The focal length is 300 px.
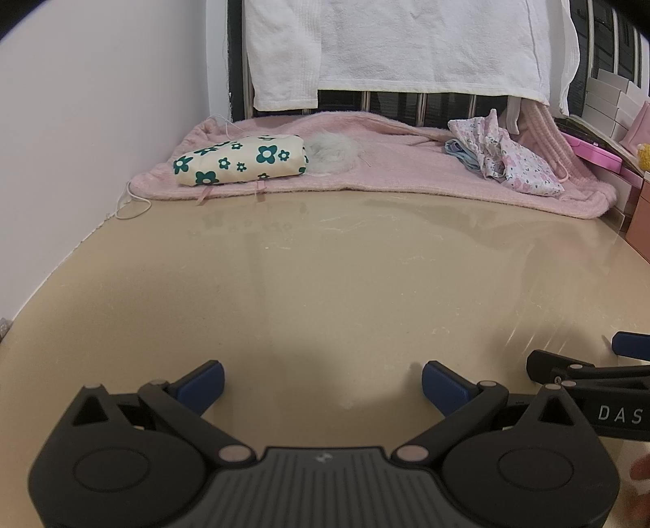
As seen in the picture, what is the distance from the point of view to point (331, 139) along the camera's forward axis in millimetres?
414

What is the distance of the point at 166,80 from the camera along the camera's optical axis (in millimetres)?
411

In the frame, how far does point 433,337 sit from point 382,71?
558 millimetres

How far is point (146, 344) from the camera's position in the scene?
16.9 cm

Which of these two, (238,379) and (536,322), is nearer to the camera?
(238,379)

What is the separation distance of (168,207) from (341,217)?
0.738ft

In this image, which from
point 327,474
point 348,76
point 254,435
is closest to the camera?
point 327,474

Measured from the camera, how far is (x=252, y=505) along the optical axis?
0.143 feet

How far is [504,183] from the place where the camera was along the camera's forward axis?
40.1 centimetres

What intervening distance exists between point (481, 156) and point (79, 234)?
63.3 centimetres

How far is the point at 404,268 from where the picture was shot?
0.24m

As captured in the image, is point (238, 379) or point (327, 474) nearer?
point (327, 474)

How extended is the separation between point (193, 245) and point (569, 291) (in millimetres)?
363

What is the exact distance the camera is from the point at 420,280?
0.740ft

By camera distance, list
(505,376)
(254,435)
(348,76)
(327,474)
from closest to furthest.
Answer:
(327,474) < (254,435) < (505,376) < (348,76)

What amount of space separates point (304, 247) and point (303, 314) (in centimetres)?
8.4

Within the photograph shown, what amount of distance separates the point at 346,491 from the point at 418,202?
0.35m

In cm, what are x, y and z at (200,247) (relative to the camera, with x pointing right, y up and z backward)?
(-11.6, 4.4, -26.3)

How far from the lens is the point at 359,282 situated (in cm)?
22.2

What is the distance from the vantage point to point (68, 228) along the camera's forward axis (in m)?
0.26

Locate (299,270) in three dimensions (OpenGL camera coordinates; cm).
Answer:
(-1.9, 1.8, -23.3)

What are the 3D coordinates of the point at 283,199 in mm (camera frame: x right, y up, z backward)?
(-49, 112, -345)

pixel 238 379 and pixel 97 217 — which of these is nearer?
pixel 238 379
